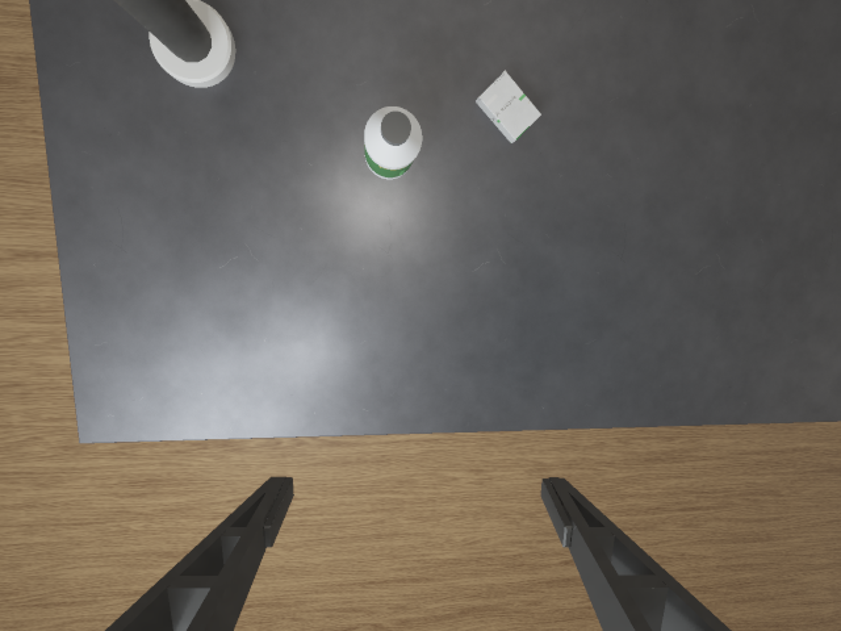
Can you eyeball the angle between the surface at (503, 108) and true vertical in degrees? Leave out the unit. 90
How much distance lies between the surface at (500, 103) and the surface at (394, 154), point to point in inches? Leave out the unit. 7.4
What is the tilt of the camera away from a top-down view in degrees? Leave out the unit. 12
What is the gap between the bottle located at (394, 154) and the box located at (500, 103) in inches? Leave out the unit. 4.0
